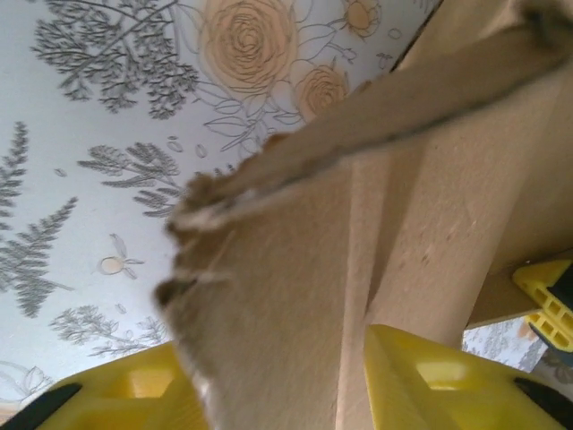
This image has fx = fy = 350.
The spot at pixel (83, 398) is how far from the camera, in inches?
2.4 inches

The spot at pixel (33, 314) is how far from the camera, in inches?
5.1 inches

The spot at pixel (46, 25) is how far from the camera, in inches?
4.0 inches

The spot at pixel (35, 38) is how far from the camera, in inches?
4.0 inches

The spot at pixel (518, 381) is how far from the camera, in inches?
2.4 inches

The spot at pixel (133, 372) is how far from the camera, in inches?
2.8 inches

